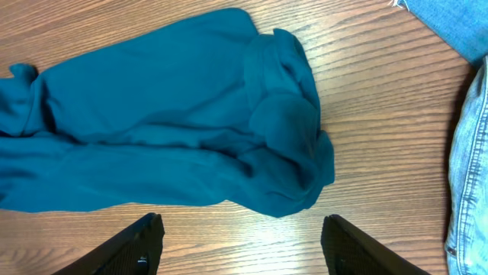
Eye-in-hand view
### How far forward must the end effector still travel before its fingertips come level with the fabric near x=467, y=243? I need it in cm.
About 13.2 cm.

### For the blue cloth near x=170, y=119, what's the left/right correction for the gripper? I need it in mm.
Left: 104 mm.

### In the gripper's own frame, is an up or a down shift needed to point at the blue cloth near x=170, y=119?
Down.

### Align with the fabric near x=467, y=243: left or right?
Right.

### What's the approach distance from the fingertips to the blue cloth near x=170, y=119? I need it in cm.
About 25.9 cm.

